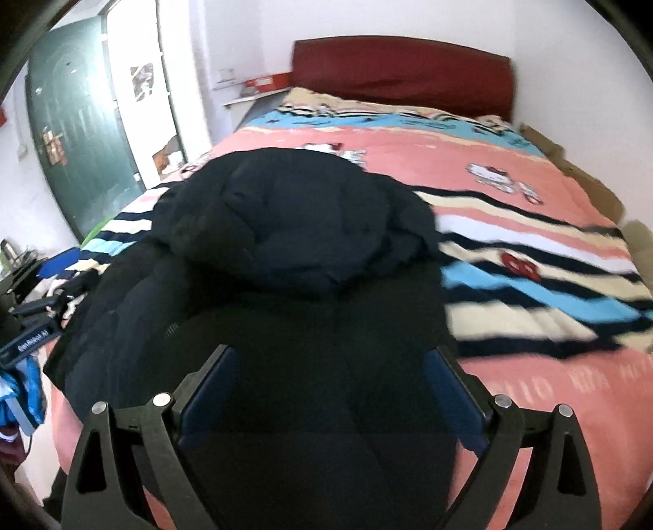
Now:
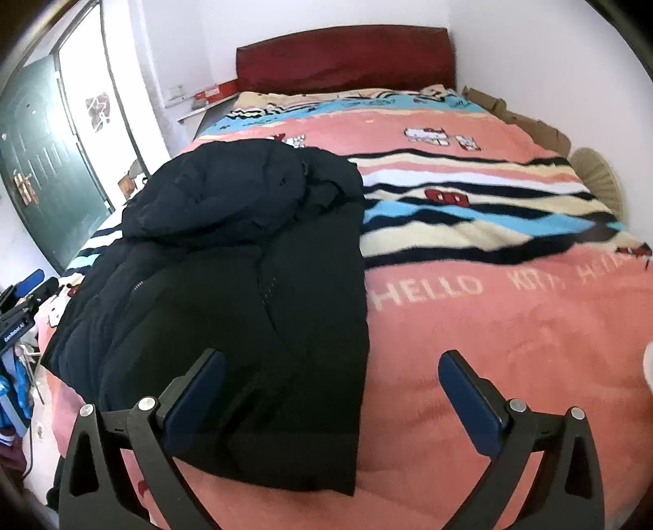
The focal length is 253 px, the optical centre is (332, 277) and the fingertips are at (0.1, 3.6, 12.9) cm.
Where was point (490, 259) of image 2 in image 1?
[557, 354]
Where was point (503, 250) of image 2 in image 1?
[568, 343]
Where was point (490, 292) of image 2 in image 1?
[556, 395]
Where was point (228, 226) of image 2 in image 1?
[295, 275]
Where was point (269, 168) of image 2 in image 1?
[348, 206]
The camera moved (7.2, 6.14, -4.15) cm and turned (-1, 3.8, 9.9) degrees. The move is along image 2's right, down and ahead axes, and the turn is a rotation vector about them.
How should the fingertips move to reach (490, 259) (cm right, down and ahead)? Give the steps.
Same point in image 1: (557, 354)
Lens distortion: too large to triangulate
Estimated depth ≈ 25.9 cm
Right of the camera ≈ 18.9 cm
Down from the camera ≈ -2.2 cm
Offset = (right, down, depth) - fingertips = (18.9, -2.2, 25.9) - (0.1, 3.6, 12.9) = (18.8, -5.8, 13.0) cm
Is that point where the fingertips would close? no
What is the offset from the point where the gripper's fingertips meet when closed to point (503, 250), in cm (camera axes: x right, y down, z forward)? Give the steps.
Same point in image 1: (568, 343)
Lens distortion: too large to triangulate
Estimated depth ≈ 26.0 cm
Right of the camera ≈ 21.2 cm
Down from the camera ≈ -3.5 cm
Offset = (right, down, depth) - fingertips = (21.2, -3.5, 26.0) - (0.1, 3.6, 12.9) = (21.1, -7.1, 13.1) cm
Is that point where the fingertips would close? no
